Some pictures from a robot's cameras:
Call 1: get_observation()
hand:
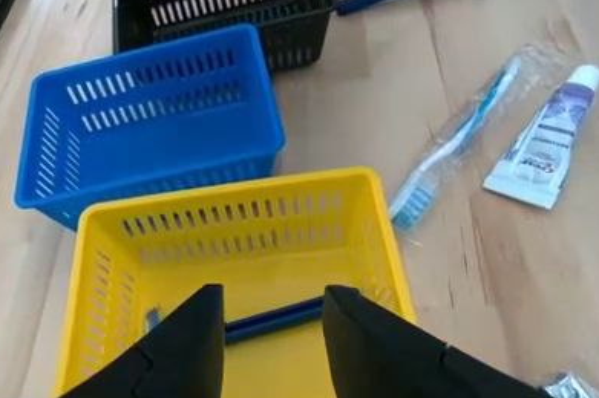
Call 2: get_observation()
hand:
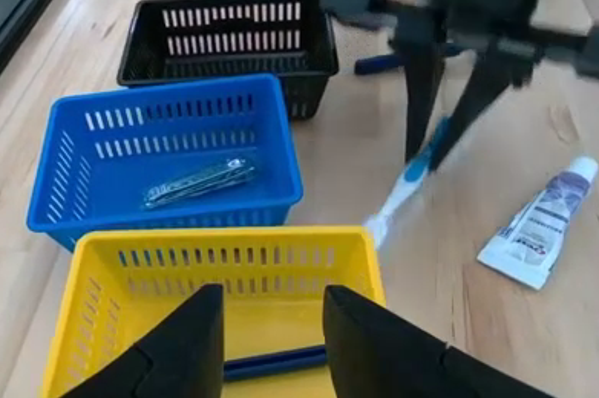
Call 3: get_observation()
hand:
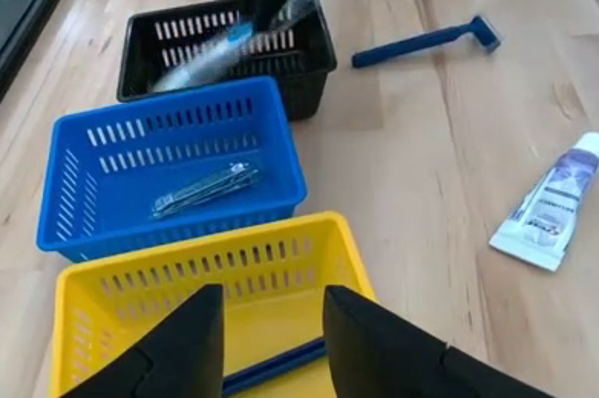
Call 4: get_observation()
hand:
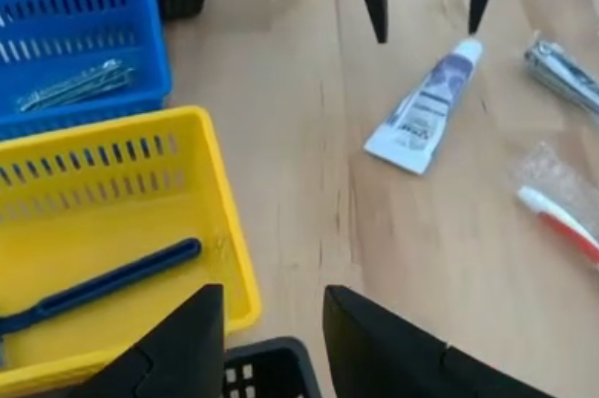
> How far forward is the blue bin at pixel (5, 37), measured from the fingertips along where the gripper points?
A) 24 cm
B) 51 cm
A
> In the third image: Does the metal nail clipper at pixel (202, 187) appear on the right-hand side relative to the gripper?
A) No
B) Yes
A
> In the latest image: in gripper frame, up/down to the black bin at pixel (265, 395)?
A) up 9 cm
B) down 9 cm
B
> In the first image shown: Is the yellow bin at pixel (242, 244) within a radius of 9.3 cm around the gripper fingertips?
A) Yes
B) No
B
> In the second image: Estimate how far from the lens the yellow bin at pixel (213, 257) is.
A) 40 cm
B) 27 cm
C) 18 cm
B
